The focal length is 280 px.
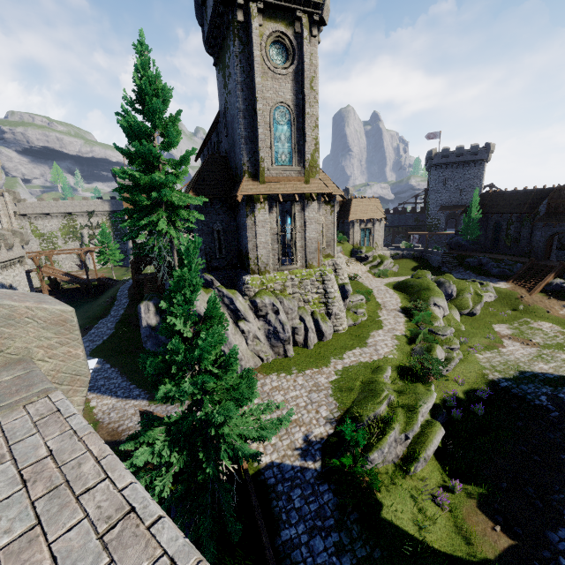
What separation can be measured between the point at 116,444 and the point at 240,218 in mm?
15909

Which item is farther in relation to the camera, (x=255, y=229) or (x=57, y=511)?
(x=255, y=229)

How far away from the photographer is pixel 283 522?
10.6 metres

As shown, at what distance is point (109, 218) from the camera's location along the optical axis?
227 feet

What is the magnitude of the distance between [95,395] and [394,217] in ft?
217

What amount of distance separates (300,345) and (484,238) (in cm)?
4171

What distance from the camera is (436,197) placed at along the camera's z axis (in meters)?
61.8

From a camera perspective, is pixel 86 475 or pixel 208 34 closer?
pixel 86 475

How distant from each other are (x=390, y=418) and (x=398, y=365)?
5957 millimetres

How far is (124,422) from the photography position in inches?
683

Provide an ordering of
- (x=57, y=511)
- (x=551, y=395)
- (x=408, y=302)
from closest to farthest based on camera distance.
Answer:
1. (x=57, y=511)
2. (x=551, y=395)
3. (x=408, y=302)

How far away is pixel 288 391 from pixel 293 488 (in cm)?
513

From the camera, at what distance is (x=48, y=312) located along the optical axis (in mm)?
3928

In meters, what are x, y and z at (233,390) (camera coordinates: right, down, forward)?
(-1.69, 3.72, 9.72)

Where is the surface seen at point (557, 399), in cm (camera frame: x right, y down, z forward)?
(1669, 710, 1714)

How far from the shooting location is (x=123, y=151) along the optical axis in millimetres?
15086

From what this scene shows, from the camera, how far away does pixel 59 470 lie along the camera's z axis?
2.05m

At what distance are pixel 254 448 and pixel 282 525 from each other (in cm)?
327

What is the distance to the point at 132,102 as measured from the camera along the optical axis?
48.3ft

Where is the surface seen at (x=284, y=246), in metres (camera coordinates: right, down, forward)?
(0.23, -3.72, 29.38)

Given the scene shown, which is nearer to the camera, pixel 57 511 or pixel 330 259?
pixel 57 511

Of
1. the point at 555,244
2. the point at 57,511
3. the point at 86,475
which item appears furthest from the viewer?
the point at 555,244

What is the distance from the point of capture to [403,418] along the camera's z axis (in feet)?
43.2
